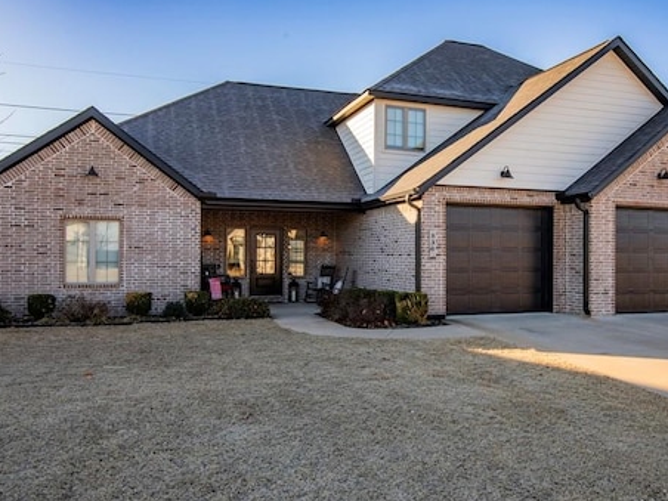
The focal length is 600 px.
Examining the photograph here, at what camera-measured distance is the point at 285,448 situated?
196 inches

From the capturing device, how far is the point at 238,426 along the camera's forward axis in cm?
558

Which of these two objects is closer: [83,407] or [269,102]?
[83,407]

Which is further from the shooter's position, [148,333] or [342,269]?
[342,269]

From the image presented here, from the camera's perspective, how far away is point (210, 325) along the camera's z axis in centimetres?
1257

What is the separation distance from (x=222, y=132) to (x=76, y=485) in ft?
48.3

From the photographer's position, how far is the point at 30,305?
42.4 ft

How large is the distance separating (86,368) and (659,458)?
272 inches

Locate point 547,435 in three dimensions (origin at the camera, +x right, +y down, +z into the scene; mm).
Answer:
(1927, 1666, 5254)

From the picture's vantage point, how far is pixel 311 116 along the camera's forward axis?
19910mm

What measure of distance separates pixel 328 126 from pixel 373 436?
15176mm

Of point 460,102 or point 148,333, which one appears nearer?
point 148,333

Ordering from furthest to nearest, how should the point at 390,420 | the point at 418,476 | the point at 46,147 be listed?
the point at 46,147
the point at 390,420
the point at 418,476

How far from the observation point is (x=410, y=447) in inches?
196

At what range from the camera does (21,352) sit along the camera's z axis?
9.46 metres

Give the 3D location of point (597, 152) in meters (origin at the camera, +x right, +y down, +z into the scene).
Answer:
(6.49, -2.40, 14.28)

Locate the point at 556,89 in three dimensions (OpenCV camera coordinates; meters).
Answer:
(5.23, -3.79, 13.72)

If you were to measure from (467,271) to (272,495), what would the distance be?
10.2 m

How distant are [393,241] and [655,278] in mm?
6341

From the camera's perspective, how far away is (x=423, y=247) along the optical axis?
42.3ft

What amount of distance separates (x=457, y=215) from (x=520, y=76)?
25.1ft

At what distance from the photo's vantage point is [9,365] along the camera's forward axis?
8412 millimetres

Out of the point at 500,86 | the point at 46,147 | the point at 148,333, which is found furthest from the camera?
the point at 500,86
